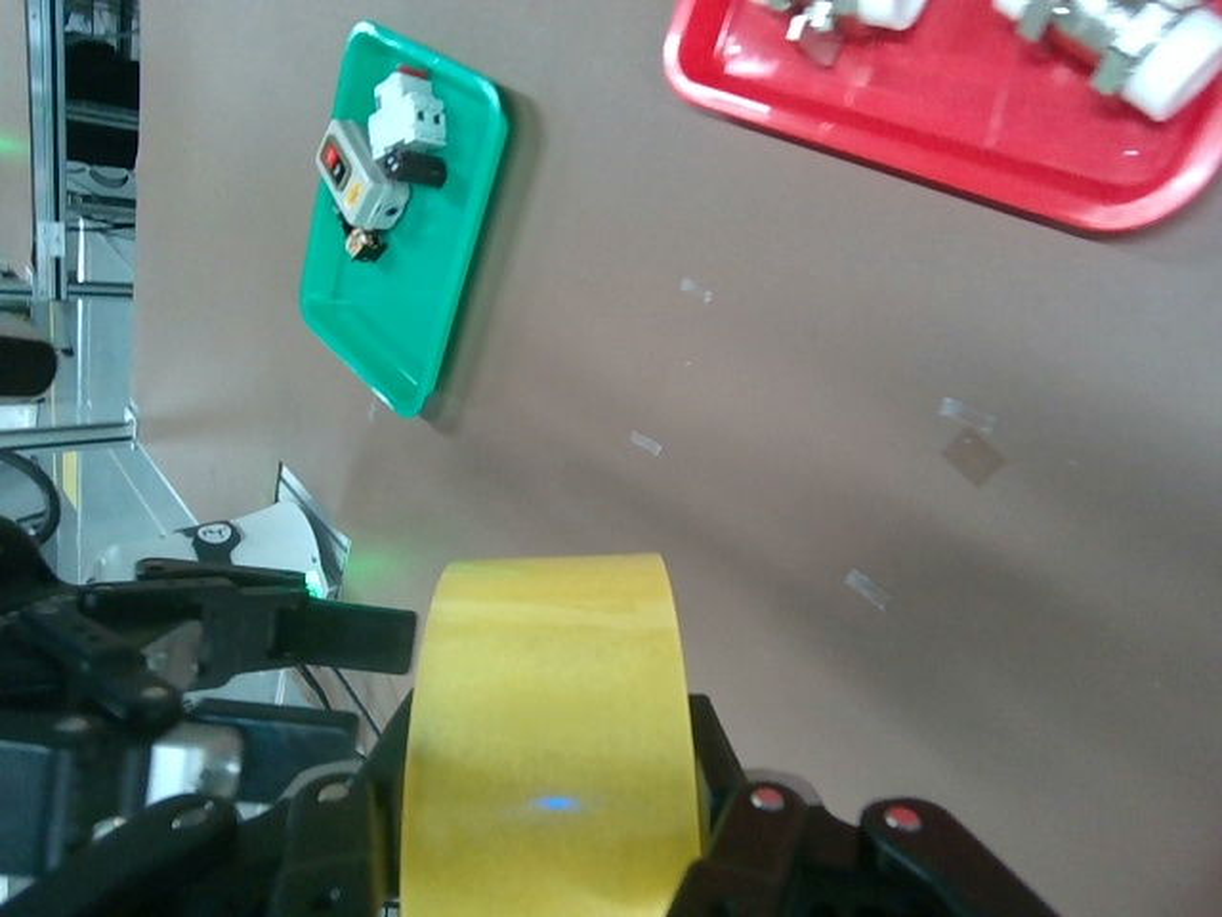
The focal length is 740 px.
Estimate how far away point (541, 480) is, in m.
0.685
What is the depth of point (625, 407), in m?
0.607
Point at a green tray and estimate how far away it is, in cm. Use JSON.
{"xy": [384, 314], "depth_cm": 80.6}
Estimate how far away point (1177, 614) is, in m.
0.381
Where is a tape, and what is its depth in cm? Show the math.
Location: (548, 778)
Endpoints: (409, 736), (690, 736)
Apparent span = 690 − 409 = 281 px
Real span ≈ 5.2 cm
Depth = focal length × real span ÷ apparent span = 740 × 5.2 ÷ 281 = 13.7 cm
